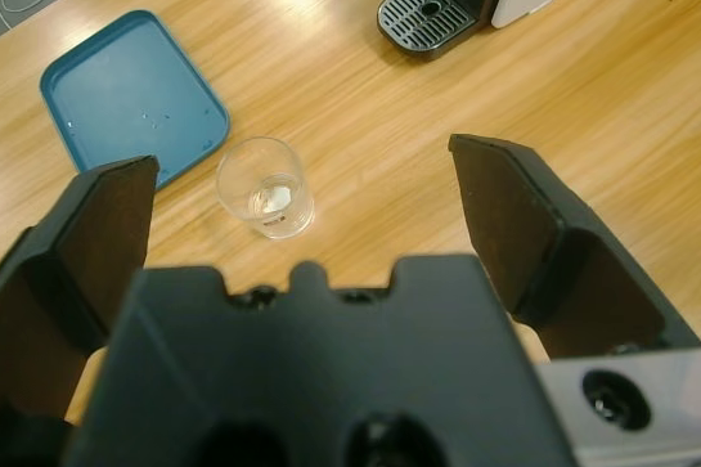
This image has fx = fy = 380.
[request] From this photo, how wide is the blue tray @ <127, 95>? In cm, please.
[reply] 17.2
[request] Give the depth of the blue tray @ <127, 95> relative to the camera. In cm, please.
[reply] 45.2
